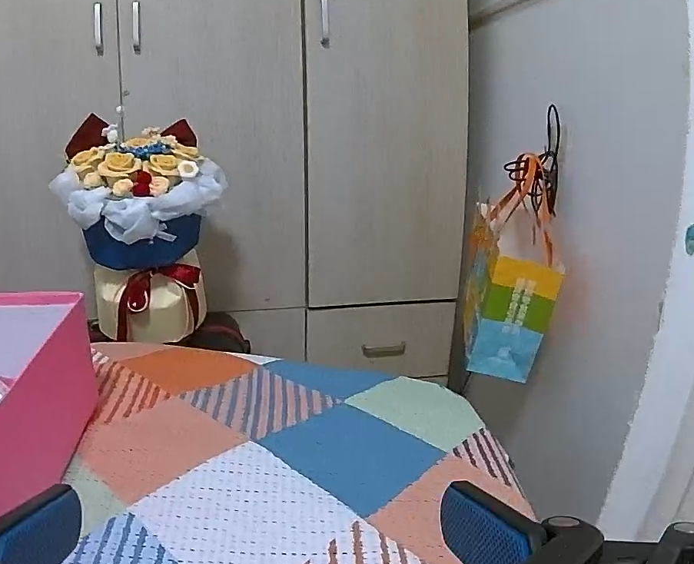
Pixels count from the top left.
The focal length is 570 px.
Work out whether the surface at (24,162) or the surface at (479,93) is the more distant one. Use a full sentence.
Of the surface at (24,162) and the surface at (479,93), the more remote from the camera is the surface at (479,93).
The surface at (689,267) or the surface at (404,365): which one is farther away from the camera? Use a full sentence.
Between the surface at (689,267) and the surface at (404,365), the one lying at greater depth is the surface at (404,365).
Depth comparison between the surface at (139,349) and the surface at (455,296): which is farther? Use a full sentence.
Of the surface at (139,349) and the surface at (455,296), the more remote from the camera is the surface at (455,296).
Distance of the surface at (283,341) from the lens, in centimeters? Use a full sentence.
The estimated depth of the surface at (283,341) from the camera is 121.6 cm.
